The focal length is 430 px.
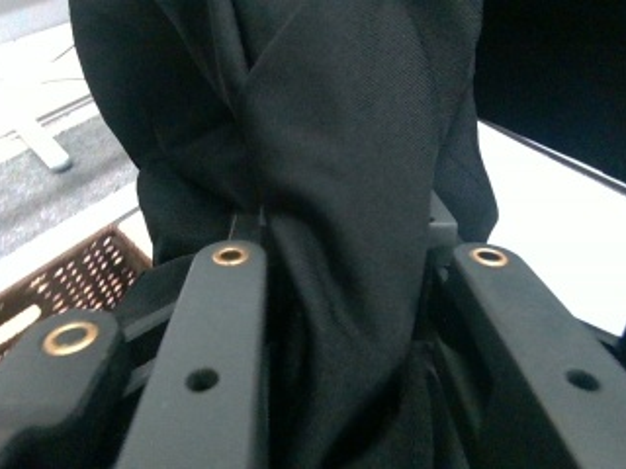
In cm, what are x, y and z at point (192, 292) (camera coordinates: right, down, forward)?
(-2.0, 0.9, 6.9)

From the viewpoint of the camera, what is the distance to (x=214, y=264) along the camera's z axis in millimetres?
76

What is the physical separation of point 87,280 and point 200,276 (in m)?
0.354

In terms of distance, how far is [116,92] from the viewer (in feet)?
0.439

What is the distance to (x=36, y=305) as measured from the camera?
348 millimetres

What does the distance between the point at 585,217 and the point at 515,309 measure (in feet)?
2.011

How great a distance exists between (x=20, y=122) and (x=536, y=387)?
6.088 ft

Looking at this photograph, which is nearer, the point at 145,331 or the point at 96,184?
the point at 145,331

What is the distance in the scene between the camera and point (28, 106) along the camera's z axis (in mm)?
1621

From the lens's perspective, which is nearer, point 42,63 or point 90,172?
point 90,172

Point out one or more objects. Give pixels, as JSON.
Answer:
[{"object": "dark fabric", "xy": [335, 176]}]

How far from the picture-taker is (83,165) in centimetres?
144.2

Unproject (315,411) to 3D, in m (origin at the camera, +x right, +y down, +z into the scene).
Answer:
(0.000, 0.032, 0.077)

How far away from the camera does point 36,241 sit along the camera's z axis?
119.3 centimetres

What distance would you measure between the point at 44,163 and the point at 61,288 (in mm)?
1309

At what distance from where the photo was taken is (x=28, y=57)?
5.866ft

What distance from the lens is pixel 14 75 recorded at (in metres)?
1.734

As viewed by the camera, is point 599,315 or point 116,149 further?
point 116,149
